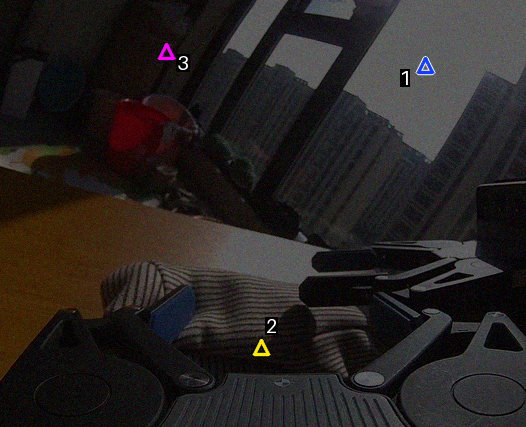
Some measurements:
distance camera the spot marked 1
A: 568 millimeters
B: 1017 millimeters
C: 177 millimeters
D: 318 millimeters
B: 1017 millimeters
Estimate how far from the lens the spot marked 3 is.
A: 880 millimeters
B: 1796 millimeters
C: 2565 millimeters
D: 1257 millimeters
B: 1796 millimeters
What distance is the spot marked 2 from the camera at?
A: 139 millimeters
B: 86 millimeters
A: 139 millimeters
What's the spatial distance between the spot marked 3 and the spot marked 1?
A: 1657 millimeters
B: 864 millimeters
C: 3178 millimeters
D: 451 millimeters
A: 1657 millimeters
